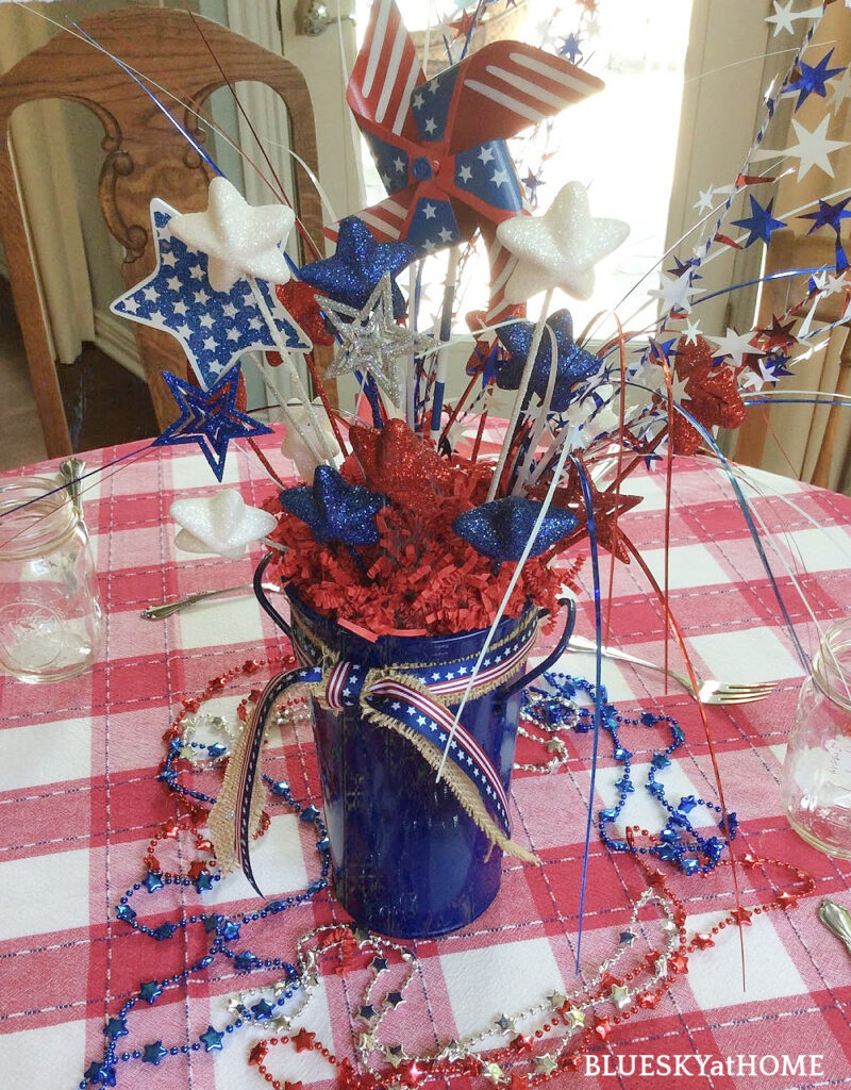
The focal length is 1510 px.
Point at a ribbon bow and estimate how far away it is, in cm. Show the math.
Pixel: (389, 710)
Opposite edges: (226, 775), (520, 667)
Size in pixels = √((520 - 226)² + (775 - 667)²) = 313 px
Real size ≈ 20.8 cm
Distance from the camera = focal length · real size / size in pixels = 1510 · 20.8 / 313 = 100.3 cm
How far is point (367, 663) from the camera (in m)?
0.985
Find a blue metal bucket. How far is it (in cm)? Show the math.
Pixel: (403, 792)
Opposite edges: (400, 639), (413, 937)
Size in pixels = √((413 - 400)² + (937 - 639)²) = 298 px
Real size ≈ 20.9 cm
Distance from the camera = focal length · real size / size in pixels = 1510 · 20.9 / 298 = 105.9 cm
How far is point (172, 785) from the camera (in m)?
1.226
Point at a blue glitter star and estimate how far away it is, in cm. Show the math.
Pixel: (204, 307)
Opposite edges: (151, 274), (309, 350)
Size in pixels = √((309 - 151)² + (350 - 274)²) = 175 px
Real size ≈ 11.1 cm
Distance from the camera = focal length · real size / size in pixels = 1510 · 11.1 / 175 = 95.8 cm
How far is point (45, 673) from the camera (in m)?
1.349
